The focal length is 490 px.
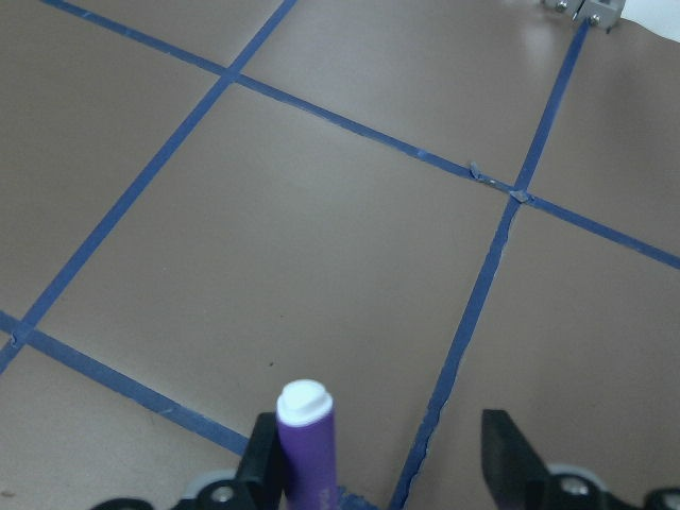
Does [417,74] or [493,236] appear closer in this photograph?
[493,236]

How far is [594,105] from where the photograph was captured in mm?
413

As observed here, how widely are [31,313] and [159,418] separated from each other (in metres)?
0.106

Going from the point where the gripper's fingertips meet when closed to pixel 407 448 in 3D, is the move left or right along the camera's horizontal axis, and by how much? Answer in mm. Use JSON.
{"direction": "right", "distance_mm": 25}

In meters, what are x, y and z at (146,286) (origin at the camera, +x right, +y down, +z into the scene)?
(-0.126, 0.019, 0.315)

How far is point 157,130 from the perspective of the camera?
0.369 meters

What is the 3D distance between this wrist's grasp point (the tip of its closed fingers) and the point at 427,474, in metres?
0.140

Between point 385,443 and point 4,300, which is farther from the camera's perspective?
point 4,300

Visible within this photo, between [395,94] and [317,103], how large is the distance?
0.065 metres

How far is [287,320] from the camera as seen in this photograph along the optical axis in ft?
1.025

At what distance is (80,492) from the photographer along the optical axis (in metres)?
0.262

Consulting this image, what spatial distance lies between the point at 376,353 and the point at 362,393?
0.026 metres

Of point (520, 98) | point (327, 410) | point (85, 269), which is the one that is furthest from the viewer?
point (520, 98)

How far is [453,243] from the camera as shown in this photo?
346 millimetres

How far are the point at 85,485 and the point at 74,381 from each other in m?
0.058

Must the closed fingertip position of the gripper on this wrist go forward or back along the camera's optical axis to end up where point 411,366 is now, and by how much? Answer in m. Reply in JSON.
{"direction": "forward", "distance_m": 0.145}

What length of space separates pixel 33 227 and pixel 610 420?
1.275ft

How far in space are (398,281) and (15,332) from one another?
239 mm

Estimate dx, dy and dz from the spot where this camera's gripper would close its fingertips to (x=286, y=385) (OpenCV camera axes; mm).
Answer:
(-46, 19, 134)

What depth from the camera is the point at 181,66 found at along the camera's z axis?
398 mm

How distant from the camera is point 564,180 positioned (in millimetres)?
377

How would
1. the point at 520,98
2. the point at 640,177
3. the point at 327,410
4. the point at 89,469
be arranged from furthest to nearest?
the point at 520,98 → the point at 640,177 → the point at 89,469 → the point at 327,410

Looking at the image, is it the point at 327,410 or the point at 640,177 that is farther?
the point at 640,177

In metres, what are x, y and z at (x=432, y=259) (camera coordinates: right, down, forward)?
(0.062, 0.002, 0.339)

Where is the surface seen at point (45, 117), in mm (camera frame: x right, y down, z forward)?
(-223, -104, 367)

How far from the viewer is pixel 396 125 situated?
15.27 inches

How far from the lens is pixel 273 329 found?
1.013ft
